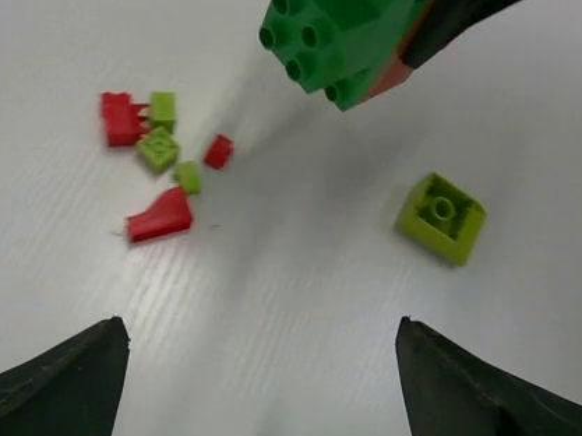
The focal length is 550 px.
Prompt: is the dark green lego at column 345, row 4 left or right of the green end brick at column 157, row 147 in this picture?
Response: Right

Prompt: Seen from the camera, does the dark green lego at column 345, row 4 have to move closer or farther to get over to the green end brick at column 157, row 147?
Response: Farther

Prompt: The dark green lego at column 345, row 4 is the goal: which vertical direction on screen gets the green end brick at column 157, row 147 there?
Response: Up

